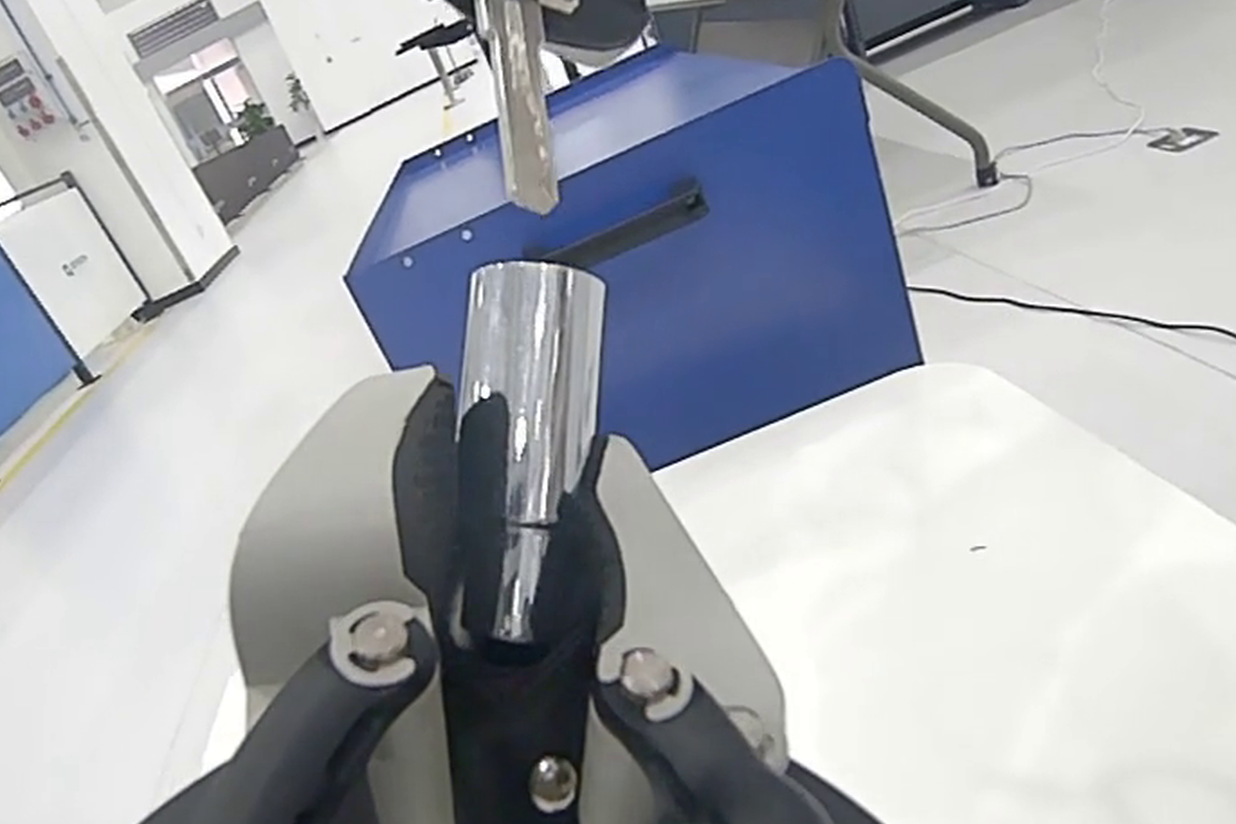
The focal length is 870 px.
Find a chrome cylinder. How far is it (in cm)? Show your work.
Location: (527, 431)
Edge pixels: (516, 634), (537, 263)
Apparent size = √((537 - 516)² + (634 - 263)²) = 372 px
Actual size ≈ 5.0 cm
Distance = focal length × actual size / apparent size = 870 × 5.0 / 372 = 11.7 cm
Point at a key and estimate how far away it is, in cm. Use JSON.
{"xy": [516, 116], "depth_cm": 12.5}
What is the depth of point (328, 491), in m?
0.102
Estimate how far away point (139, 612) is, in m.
2.288
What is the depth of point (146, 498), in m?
3.054
